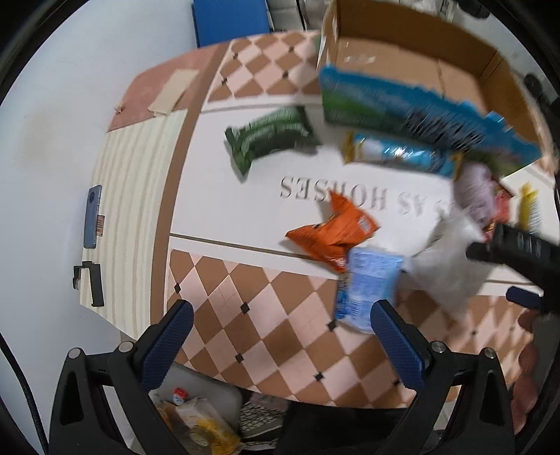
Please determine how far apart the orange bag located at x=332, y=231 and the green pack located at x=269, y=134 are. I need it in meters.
About 0.144 m.
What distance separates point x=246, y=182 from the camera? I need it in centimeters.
About 28.3 cm.
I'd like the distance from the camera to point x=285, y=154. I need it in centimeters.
About 27.4 cm.
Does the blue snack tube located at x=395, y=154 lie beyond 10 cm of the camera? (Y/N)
Y.
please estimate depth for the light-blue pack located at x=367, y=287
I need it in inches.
About 8.6 in.
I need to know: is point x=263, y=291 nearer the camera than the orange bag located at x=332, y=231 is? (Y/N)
N.
